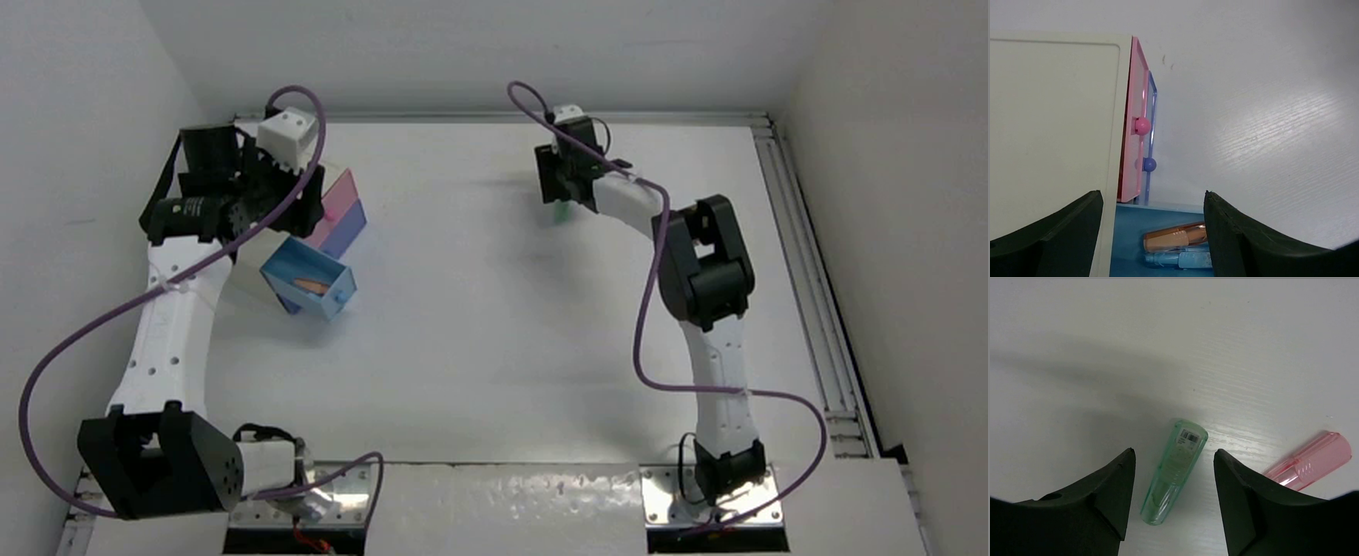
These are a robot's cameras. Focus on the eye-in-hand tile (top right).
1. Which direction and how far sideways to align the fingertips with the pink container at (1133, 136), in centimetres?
Estimate: 2.0 centimetres to the left.
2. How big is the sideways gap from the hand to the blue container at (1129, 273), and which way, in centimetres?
2.6 centimetres to the left, approximately.
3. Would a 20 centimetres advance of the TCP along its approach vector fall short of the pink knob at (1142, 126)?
No.
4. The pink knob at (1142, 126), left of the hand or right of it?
The answer is left.
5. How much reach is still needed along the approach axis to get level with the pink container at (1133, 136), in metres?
0.101 metres forward.
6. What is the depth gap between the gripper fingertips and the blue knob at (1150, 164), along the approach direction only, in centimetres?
It's 14.2 centimetres.
